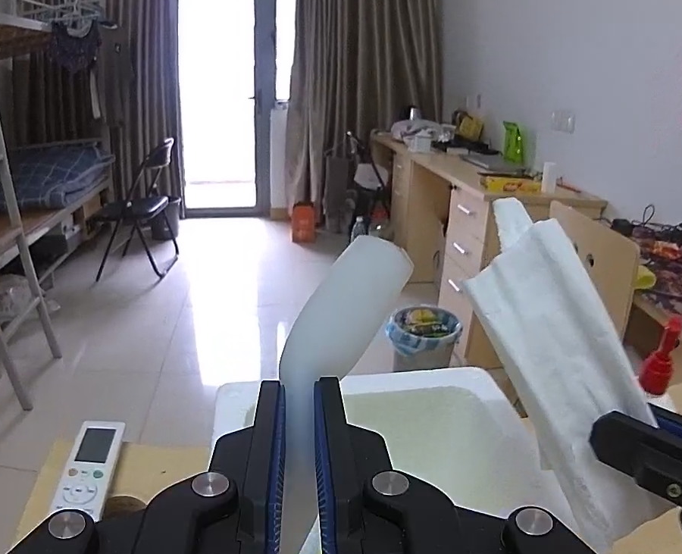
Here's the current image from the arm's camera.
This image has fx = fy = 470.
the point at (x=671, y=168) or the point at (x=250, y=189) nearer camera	The point at (x=671, y=168)
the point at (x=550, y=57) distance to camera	1.9 meters
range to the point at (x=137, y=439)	1.4 meters
